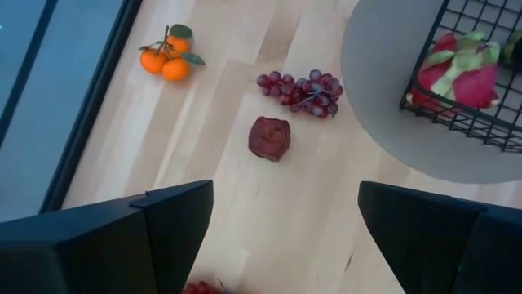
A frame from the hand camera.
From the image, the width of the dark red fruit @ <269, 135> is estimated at 5.6 centimeters.
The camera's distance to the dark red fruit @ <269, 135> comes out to 35.1 centimeters.
